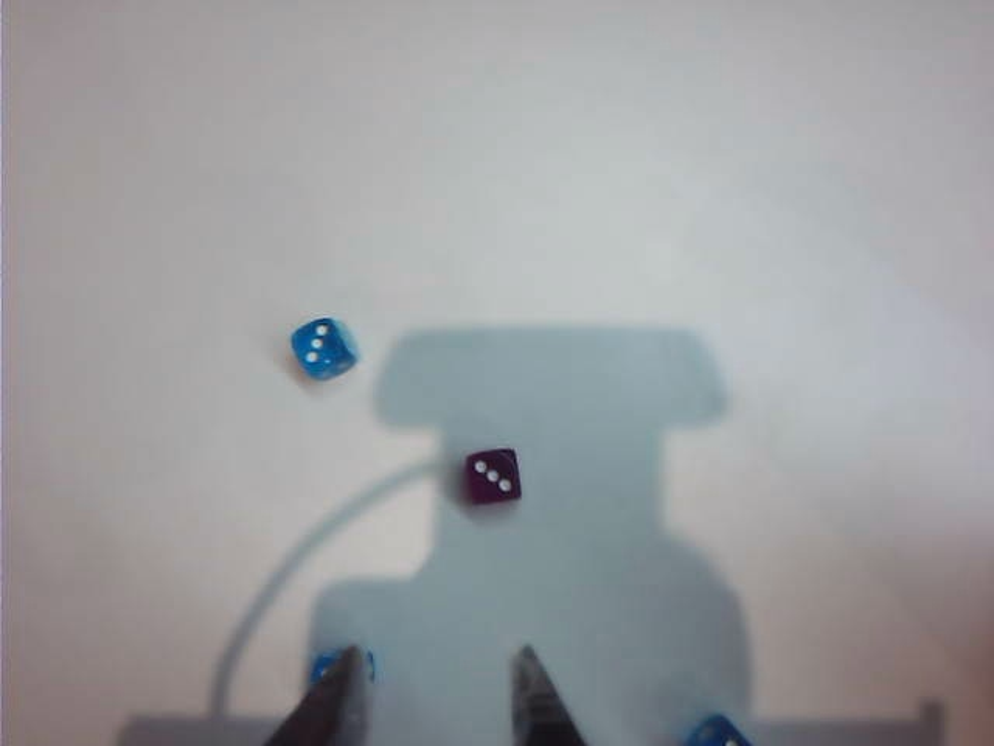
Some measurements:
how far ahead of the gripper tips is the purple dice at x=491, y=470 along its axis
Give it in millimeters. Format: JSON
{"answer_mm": 64}
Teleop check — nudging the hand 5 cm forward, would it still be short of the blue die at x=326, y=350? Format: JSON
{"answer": true}
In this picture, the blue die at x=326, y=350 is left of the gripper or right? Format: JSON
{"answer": "left"}
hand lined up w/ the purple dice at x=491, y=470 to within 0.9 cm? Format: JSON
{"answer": false}
